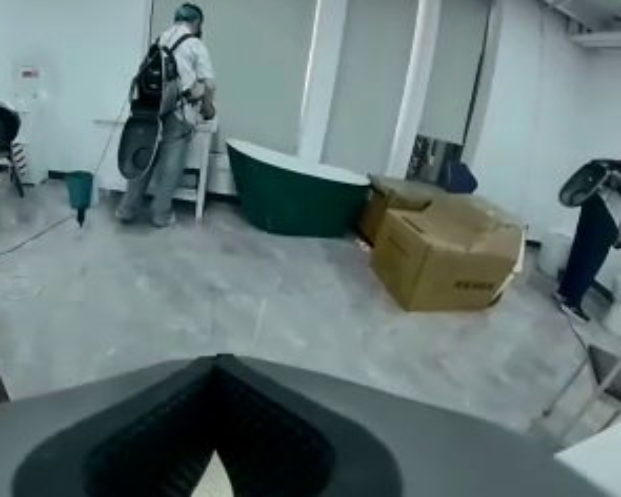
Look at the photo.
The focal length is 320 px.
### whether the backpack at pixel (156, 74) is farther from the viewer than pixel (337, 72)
Nope

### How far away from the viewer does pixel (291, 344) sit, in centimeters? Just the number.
166

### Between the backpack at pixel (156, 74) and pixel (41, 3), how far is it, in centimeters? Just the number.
193

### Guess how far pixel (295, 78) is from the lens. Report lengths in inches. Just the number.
114

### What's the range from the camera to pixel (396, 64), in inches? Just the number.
119

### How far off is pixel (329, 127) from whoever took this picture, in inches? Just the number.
124

